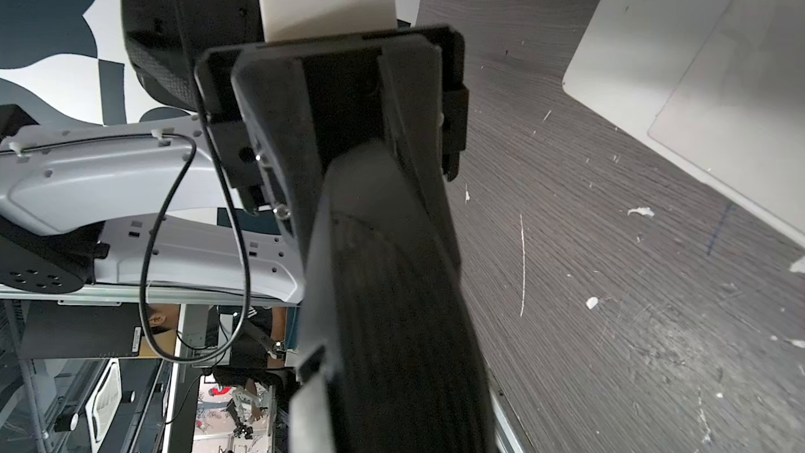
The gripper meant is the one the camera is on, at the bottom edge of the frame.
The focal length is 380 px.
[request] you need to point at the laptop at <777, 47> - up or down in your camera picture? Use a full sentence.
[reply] From the wrist cam's viewpoint, getting the tool on the laptop at <777, 47> means going up.
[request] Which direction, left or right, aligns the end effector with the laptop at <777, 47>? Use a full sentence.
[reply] In the photo, the laptop at <777, 47> is found to the right of the gripper.
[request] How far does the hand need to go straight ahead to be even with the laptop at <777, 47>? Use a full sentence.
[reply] The forward offset of the laptop at <777, 47> from the gripper's fingertips along the gripper's axis is 0.111 m.
